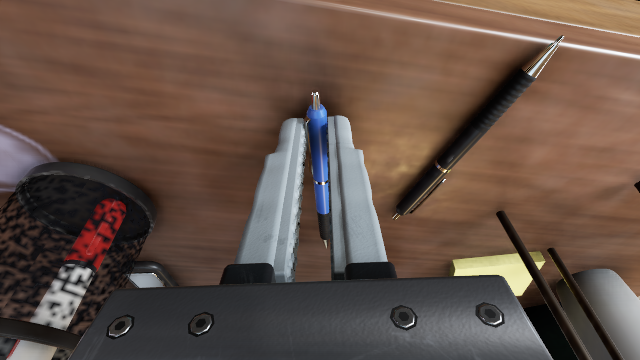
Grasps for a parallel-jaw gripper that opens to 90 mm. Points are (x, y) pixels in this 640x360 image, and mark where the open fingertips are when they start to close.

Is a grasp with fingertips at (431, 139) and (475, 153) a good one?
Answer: Yes

